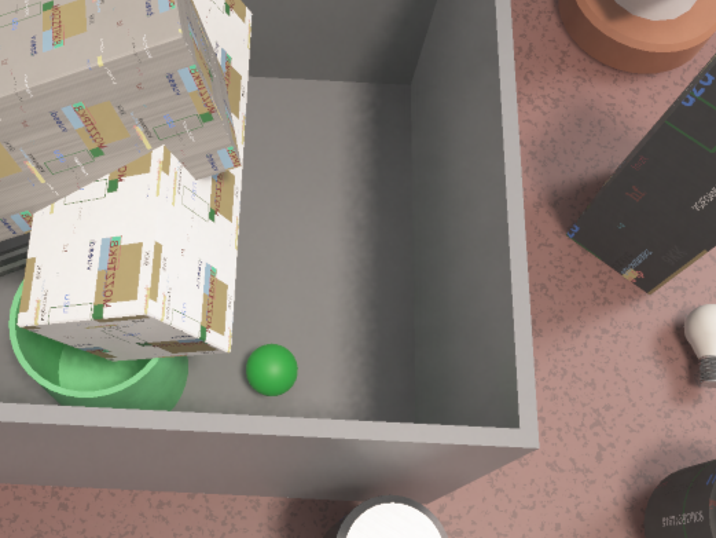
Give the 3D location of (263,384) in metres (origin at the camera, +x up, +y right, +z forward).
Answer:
(-0.069, -0.057, 0.513)

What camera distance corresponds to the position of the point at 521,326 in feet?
1.114

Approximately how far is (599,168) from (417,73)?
0.146m

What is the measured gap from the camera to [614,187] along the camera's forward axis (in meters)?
0.528

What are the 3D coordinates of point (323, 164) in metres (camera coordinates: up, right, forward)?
(0.073, -0.024, 0.598)

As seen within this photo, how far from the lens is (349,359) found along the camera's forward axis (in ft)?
1.808

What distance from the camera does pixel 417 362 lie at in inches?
21.49

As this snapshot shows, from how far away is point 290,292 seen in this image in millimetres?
562

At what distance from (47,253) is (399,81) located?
1.081 feet

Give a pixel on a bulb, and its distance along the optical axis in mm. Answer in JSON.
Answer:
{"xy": [712, 341], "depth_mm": 558}

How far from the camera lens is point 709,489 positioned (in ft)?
1.536

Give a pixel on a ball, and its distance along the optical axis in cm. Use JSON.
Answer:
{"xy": [271, 369], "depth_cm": 51.1}

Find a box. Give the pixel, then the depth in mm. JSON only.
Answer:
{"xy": [62, 90], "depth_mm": 329}

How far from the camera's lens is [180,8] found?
13.38 inches

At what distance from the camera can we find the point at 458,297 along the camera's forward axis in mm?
438
